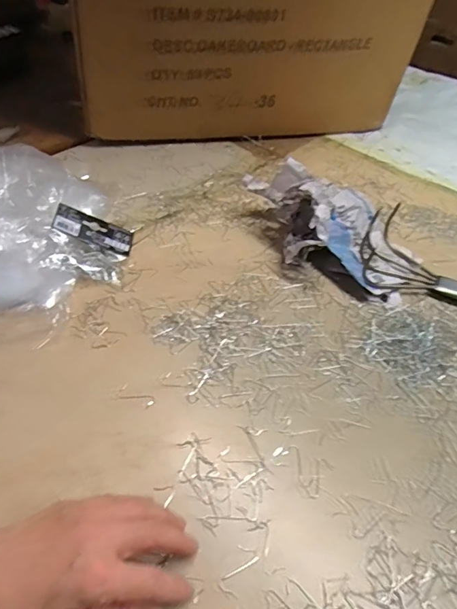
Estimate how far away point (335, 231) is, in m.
0.508
